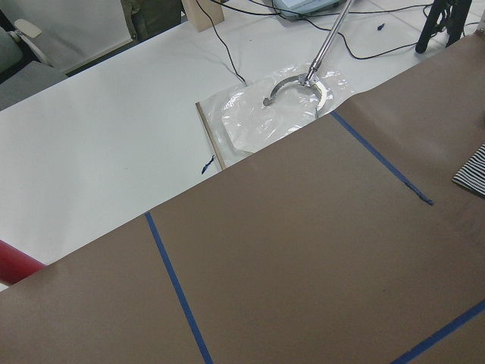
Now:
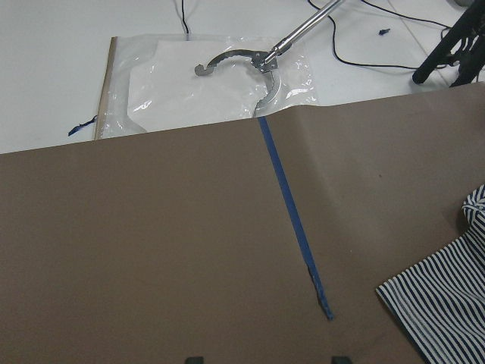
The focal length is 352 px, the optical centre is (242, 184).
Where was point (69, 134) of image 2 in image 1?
[202, 173]
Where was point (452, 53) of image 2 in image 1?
[438, 23]
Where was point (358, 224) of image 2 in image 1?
[424, 149]
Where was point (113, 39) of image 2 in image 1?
[197, 104]
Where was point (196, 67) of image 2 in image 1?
[264, 101]
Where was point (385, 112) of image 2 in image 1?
[410, 78]
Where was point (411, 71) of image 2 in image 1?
[413, 46]
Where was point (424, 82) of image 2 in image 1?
[426, 50]
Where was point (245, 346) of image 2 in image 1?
[388, 235]
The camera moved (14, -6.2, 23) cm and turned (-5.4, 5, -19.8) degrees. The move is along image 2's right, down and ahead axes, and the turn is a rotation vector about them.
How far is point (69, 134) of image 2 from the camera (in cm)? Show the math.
In image 1: (202, 173)
Lens distortion: small
With the camera's turn undone = (202, 173) rotated by (5.4, -5, 19.8) degrees = (183, 121)
Shift in x = 183 - 69 = 114 px
Pixels from centre = 183 - 242 = -59 px
Depth = (focal length · move right - pixels from centre · move ahead) / shift = (352 · 14 - (-59) · 23) / 114 = (4928 - (-1357)) / 114 = 6285 / 114 = 55.1 cm
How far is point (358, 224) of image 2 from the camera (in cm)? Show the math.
In image 1: (424, 149)
Lens distortion: small
With the camera's turn undone = (424, 149) rotated by (5.4, -5, 19.8) degrees = (395, 175)
Shift in y = 175 - 224 = -49 px
Pixels from centre = 175 - 184 = -9 px
Depth = (focal length · move down - pixels from centre · move ahead) / shift = (352 · (-6.2) - (-9) · 23) / (-49) = (-2182.4 - (-207)) / (-49) = -1975.4 / (-49) = 40.3 cm
